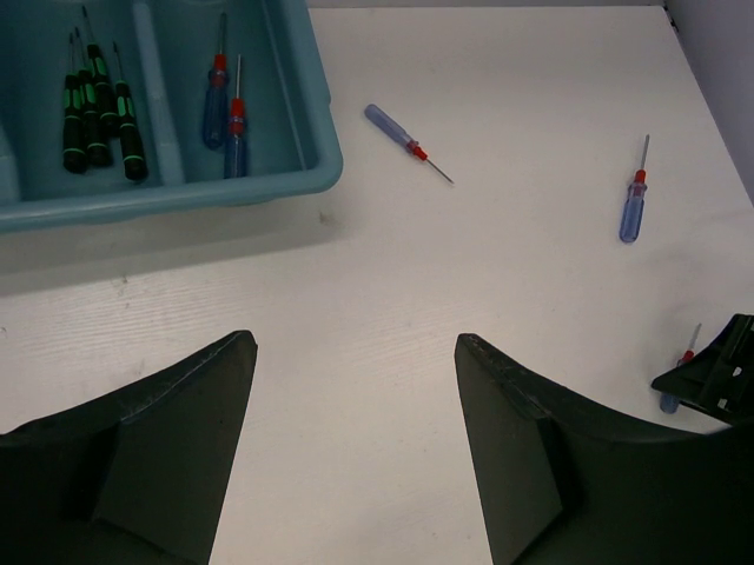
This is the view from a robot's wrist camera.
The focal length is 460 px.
From the camera's view, can you rule out the green-banded screwdriver at column 74, row 146 being to the left of the blue screwdriver at column 216, row 102?
No.
To measure how far the blue screwdriver at column 216, row 102 is from the gripper, holding the tape's zero end at the gripper, which way would the tape run as seen from the camera, right or left?
Left.
